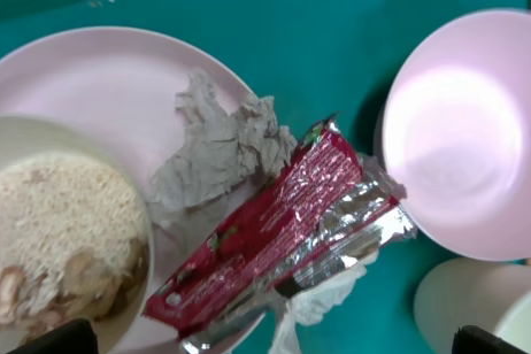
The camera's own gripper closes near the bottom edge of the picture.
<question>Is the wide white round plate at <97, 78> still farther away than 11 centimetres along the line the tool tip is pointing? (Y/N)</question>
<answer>Y.</answer>
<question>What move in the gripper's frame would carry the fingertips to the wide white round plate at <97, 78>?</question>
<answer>Left: 9.3 centimetres, then up: 4.7 centimetres, then forward: 13.5 centimetres.</answer>
